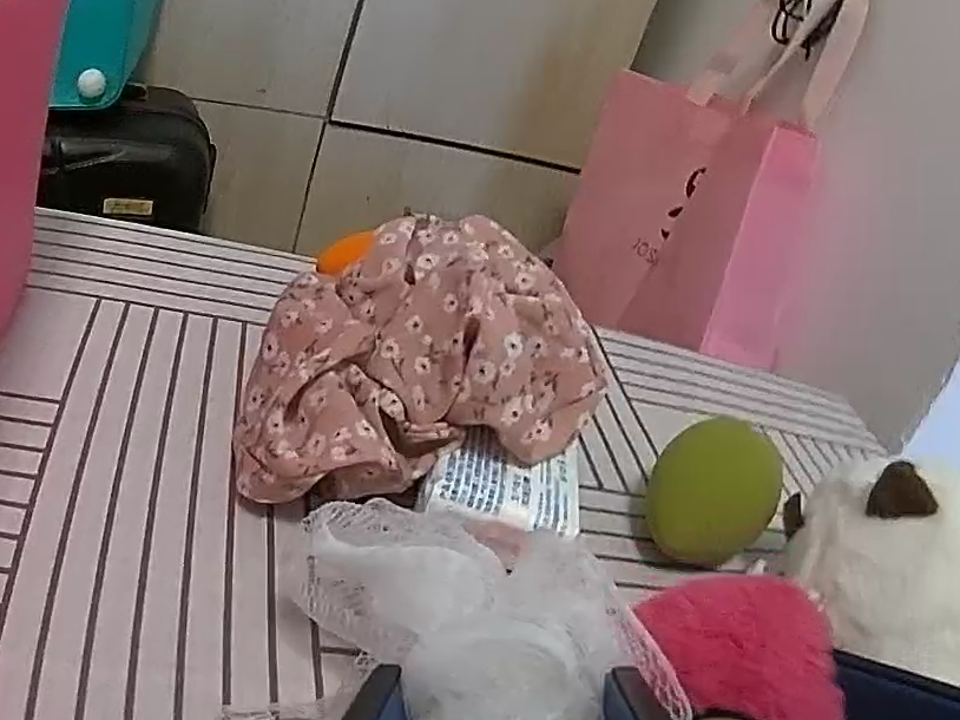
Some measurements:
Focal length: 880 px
Moving the floral cloth at (415, 354) over to the striped bed cover at (110, 521) requires a horizontal shift in the frame to the left.
The floral cloth at (415, 354) sits, compared with the green ball at (715, 490), to the left in the photo.
If the robot picked up the tissue pack, it would carry it to the striped bed cover at (110, 521) by moving it to the left in the frame.
Toward the green ball at (715, 490), the pink paper bag at (688, 224) must move in the image in this vertical direction: down.
the location of the green ball at (715, 490) relative to the white plush toy at (913, 567), in camera left/right, up/down, forward/back: 40 millimetres to the left, 19 millimetres up and 51 millimetres forward
With respect to the pink paper bag at (688, 224), the striped bed cover at (110, 521) is positioned to the left in the frame.
